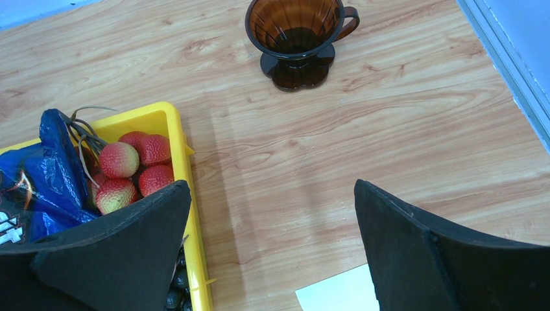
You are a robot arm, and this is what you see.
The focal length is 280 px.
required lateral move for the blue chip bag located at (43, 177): left
